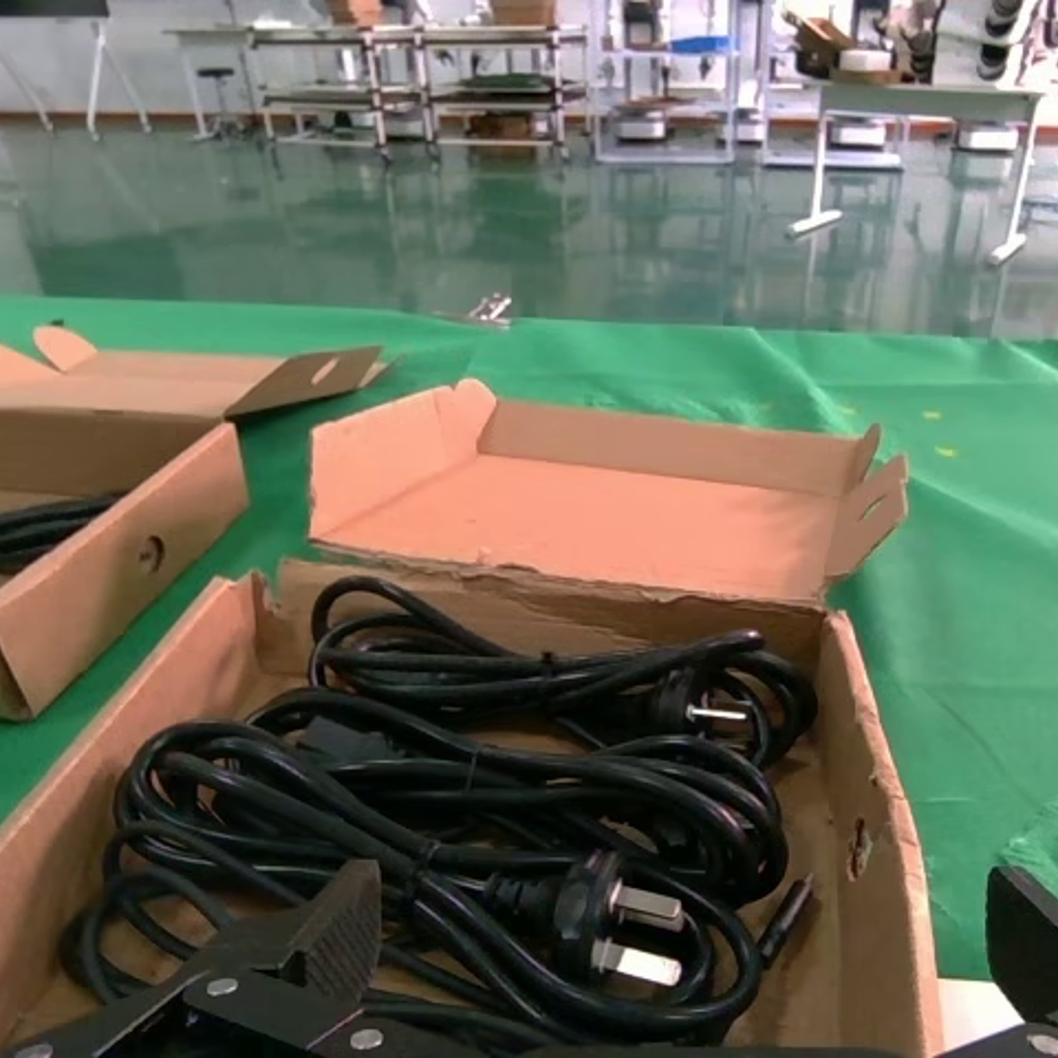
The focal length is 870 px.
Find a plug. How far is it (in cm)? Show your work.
Pixel: (576, 909)
Edges: (493, 908), (682, 922)
Apparent size = sqrt((682 - 493)**2 + (922 - 908)**2) = 190 px
Physical size ~ 5.3 cm
Distance from the camera = focal length * physical size / apparent size = 870 * 5.3 / 190 = 24.3 cm
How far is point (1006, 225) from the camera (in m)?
3.62
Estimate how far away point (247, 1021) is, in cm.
9.4
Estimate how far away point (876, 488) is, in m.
0.41
